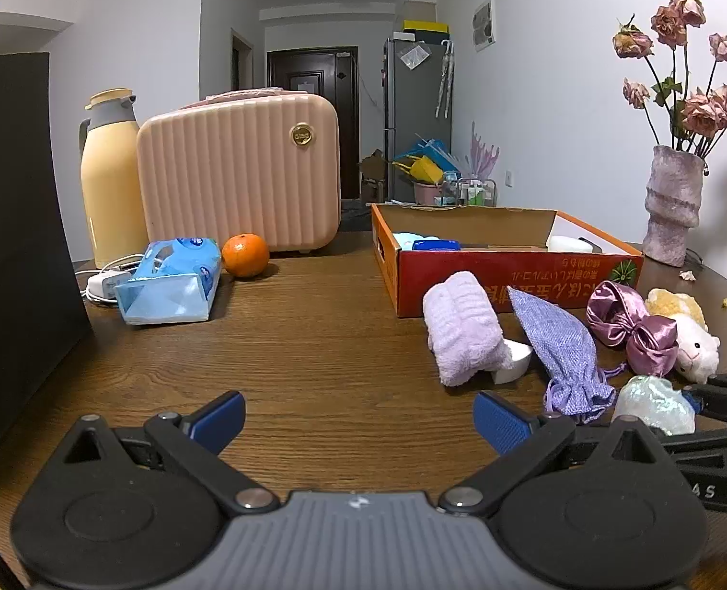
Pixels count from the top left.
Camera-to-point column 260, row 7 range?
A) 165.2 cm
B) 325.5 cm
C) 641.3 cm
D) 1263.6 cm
B
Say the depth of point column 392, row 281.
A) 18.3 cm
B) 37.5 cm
B
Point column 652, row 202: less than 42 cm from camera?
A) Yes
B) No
B
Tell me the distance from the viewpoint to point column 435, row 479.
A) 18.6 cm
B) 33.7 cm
A
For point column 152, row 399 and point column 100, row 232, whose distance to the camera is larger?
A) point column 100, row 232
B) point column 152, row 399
A
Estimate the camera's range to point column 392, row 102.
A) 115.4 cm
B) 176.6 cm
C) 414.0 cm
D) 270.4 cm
D
